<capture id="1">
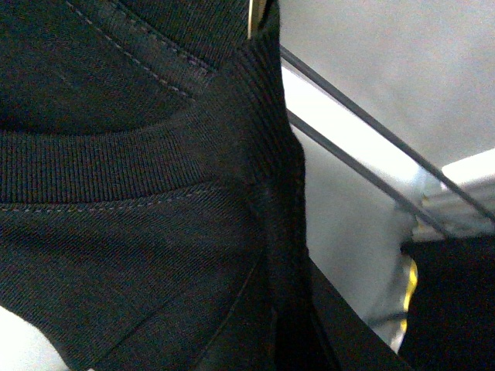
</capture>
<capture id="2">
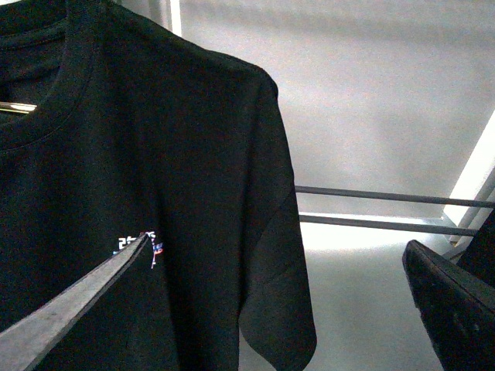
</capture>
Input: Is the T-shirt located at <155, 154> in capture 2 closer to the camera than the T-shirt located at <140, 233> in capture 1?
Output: nope
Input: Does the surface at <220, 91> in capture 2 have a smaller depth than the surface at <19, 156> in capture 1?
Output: nope
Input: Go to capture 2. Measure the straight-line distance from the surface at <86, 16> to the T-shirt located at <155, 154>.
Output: approx. 10.5 cm
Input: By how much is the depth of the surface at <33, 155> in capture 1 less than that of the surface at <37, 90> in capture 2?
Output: 14.4 cm
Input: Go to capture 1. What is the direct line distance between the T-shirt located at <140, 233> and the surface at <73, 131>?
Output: approx. 4.1 cm
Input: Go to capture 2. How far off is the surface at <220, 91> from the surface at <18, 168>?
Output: approx. 16.2 cm
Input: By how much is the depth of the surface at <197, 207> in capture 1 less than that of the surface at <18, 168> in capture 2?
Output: 12.9 cm
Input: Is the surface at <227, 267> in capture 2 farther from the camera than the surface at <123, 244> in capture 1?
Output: yep
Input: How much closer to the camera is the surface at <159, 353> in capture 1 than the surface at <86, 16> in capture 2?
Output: 9.7 cm
